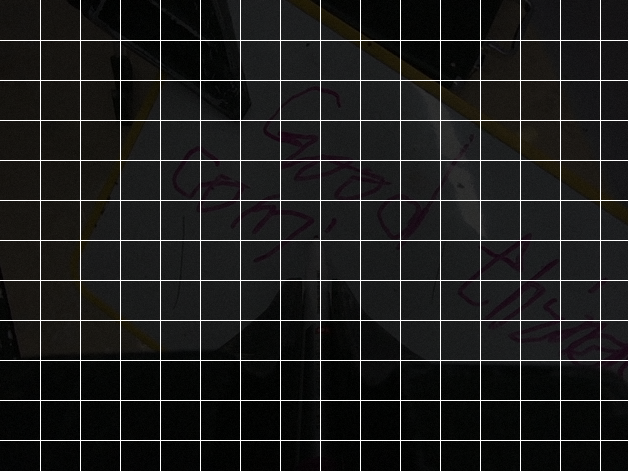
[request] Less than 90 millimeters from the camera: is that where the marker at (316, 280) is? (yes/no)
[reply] No.
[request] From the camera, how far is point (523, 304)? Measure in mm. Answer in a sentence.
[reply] It's roughly 189 millimeters from the lens.
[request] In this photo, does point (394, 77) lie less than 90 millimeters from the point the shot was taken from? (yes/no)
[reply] No.
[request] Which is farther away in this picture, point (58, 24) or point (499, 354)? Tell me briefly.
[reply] Point (58, 24), by depth.
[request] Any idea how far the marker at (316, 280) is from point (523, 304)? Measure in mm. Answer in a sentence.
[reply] They're about 114 millimeters apart.
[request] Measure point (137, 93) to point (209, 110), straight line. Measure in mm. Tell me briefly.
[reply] About 272 millimeters, straight-line.
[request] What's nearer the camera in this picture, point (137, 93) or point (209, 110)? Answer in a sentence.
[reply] It's point (209, 110).
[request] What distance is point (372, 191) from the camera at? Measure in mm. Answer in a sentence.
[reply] That's 194 millimeters.
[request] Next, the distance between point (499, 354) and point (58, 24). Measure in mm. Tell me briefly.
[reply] Looks like 529 millimeters.
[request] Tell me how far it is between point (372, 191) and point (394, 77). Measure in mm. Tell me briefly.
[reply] Roughly 55 millimeters in a straight line.
